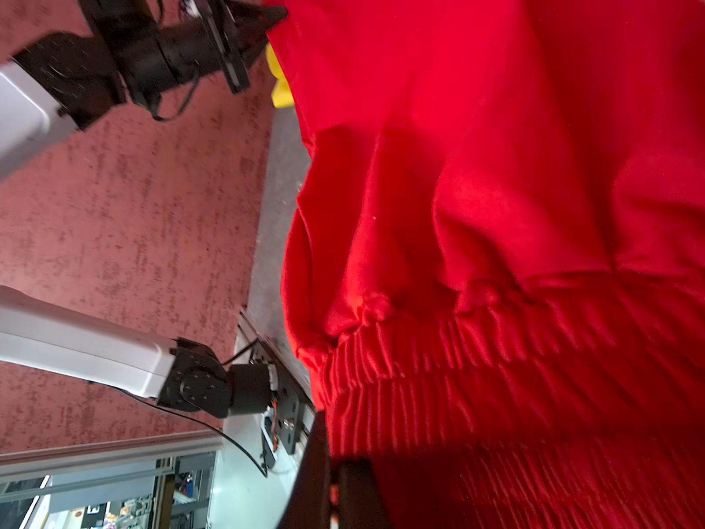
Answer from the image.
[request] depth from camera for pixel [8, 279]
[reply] roughly 47.3 cm
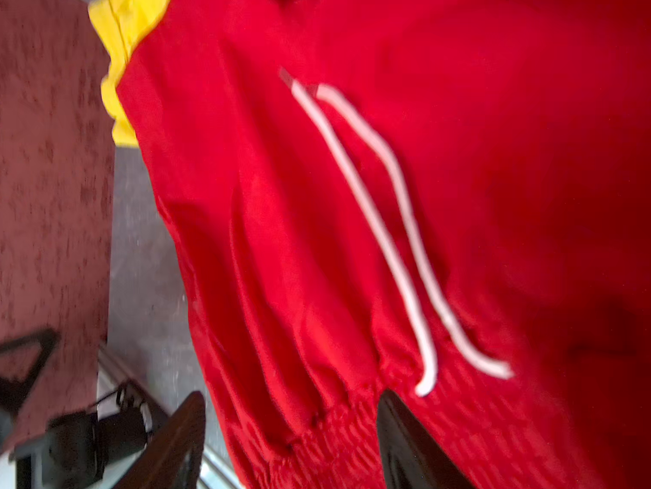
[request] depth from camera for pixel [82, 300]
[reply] roughly 58.1 cm
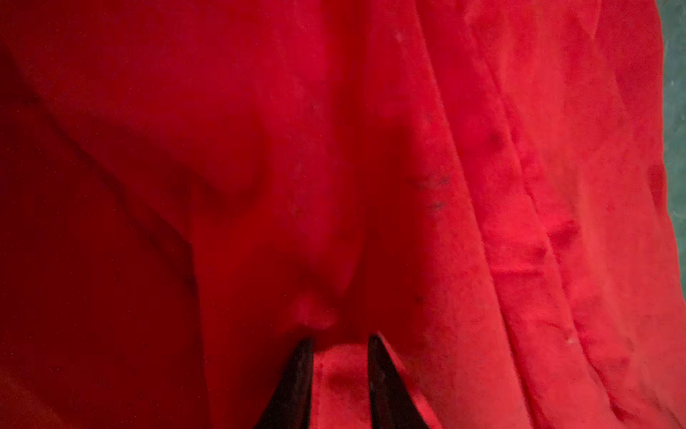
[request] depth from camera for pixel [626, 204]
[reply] roughly 12.1 cm
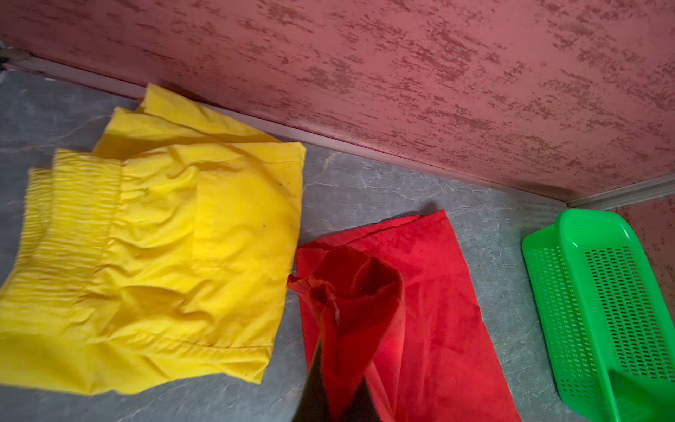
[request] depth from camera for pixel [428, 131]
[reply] roughly 42.0 cm
